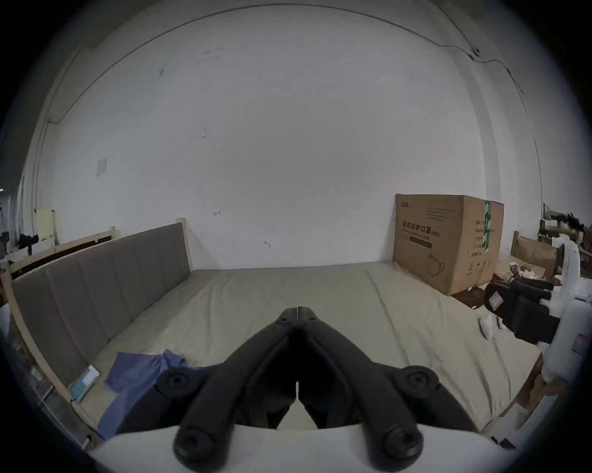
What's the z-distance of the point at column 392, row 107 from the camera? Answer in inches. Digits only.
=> 37.4
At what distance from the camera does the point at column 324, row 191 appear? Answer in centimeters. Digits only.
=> 109.8
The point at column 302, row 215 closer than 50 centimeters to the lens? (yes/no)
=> No.
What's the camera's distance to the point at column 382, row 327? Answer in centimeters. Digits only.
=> 52.4
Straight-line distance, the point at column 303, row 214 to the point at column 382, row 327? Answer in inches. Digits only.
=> 31.6
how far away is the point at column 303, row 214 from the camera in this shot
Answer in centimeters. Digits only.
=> 112.1
